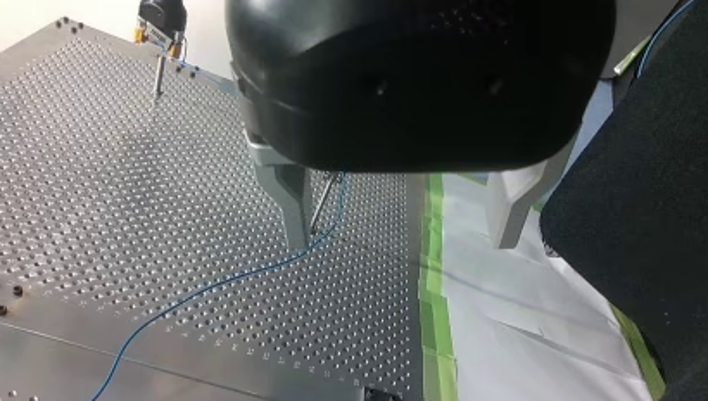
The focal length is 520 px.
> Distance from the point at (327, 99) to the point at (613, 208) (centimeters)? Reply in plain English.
A straight line from the point at (613, 208) to the point at (327, 99) would be 108.9 centimeters long.
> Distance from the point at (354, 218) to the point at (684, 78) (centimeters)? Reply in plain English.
A straight line from the point at (684, 78) to the point at (354, 218) would be 63.0 centimeters long.
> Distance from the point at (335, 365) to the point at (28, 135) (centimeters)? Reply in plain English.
A straight line from the point at (28, 135) to the point at (335, 365) would be 56.9 centimeters long.
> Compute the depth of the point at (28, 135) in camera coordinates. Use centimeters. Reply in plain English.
Along the camera's viewing axis, the point at (28, 135) is 79.4 centimeters out.
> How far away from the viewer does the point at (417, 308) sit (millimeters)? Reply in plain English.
The estimated depth of the point at (417, 308) from the camera is 812 millimeters.
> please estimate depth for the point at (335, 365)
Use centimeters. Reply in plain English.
Looking through the camera, the point at (335, 365) is about 67.2 centimeters away.
